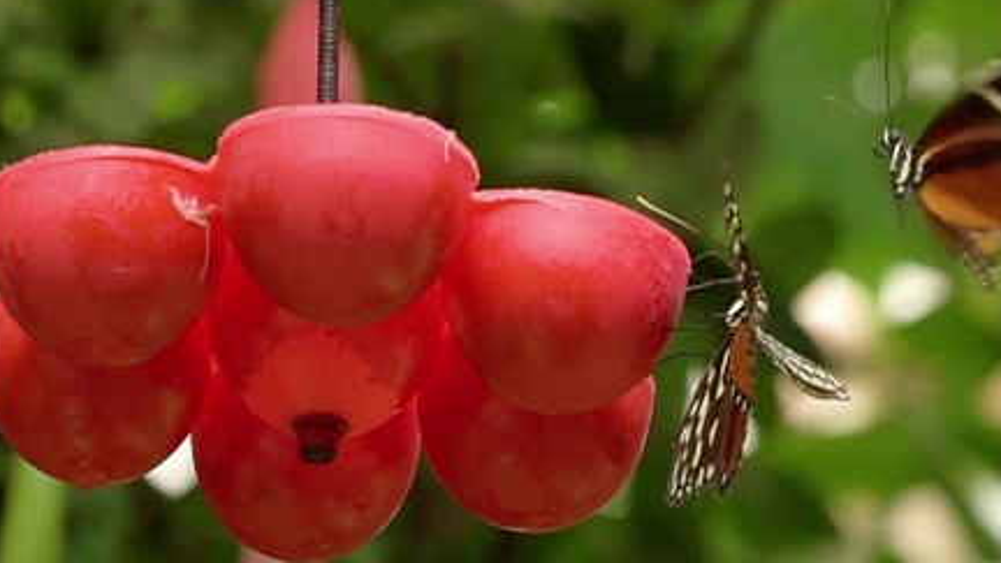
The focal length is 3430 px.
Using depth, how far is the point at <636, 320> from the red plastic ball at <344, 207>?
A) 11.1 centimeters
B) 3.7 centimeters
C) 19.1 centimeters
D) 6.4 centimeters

D) 6.4 centimeters

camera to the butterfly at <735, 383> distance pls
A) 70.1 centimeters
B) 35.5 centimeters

A) 70.1 centimeters

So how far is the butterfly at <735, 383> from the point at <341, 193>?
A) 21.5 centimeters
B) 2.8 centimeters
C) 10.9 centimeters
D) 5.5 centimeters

C) 10.9 centimeters

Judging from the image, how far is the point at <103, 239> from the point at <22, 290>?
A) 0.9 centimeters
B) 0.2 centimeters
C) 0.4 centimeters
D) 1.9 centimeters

D) 1.9 centimeters

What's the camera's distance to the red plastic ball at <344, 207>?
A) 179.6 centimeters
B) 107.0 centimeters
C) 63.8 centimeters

C) 63.8 centimeters

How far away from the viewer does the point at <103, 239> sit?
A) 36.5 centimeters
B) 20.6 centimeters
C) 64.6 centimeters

C) 64.6 centimeters

